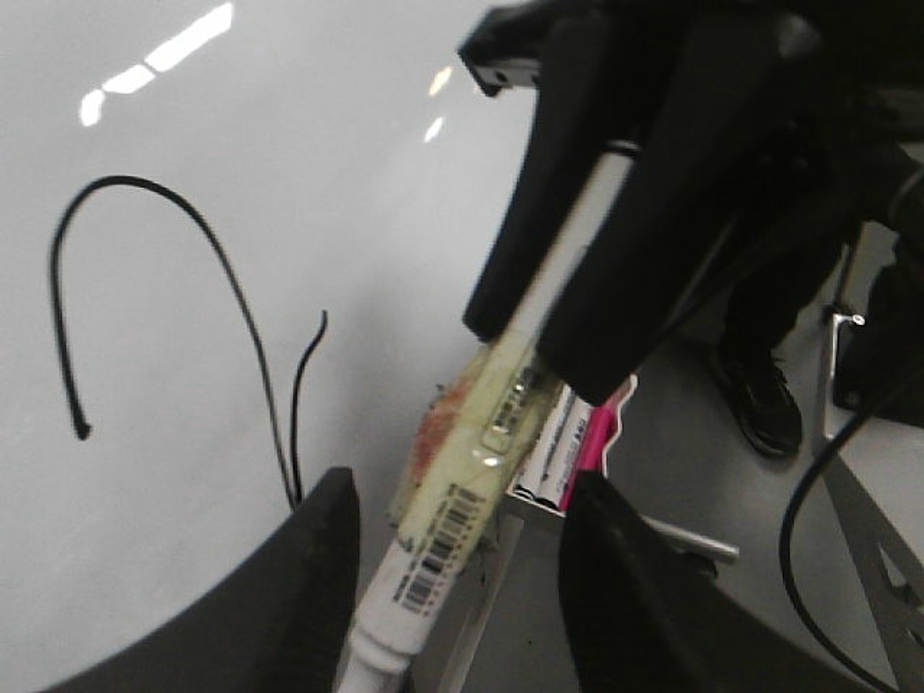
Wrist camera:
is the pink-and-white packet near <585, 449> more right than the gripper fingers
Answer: yes
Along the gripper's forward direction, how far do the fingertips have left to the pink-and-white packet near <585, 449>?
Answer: 33.9 cm
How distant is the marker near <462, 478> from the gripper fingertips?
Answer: 3.6 cm
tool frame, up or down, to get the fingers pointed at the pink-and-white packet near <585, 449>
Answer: down
